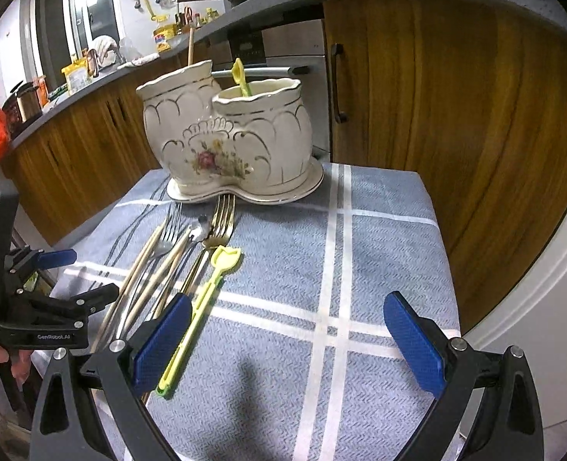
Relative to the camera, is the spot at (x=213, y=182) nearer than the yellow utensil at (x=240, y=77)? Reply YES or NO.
NO

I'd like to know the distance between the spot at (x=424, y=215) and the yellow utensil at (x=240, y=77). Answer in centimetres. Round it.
Roughly 23 centimetres in a straight line.

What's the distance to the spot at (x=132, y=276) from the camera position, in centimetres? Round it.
The camera is 20 centimetres from the spot at (x=132, y=276).

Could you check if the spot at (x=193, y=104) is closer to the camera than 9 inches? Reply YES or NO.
YES

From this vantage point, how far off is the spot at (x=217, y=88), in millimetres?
Somewhere near 195 millimetres.

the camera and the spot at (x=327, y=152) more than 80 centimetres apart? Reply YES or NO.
NO

